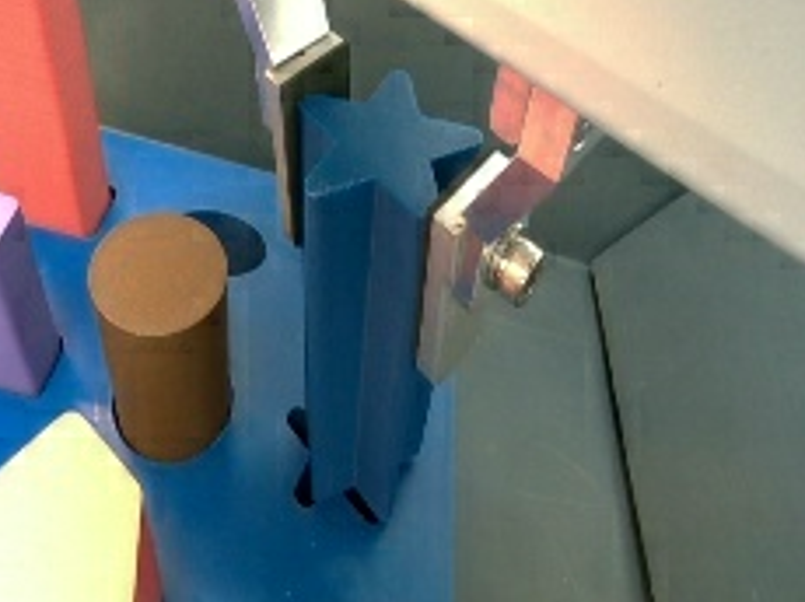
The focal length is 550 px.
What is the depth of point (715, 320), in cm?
27.6
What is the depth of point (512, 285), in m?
0.108
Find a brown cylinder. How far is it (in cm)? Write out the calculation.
Position in the image: (155, 281)
Opposite edges: (104, 339), (227, 335)
Apparent size = sqrt((227 - 104)^2 + (339 - 335)^2) = 123 px
Real size: about 3.6 cm
Distance from the camera = focal length * real size / apparent size = 550 * 3.6 / 123 = 16.1 cm
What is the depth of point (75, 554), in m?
0.121
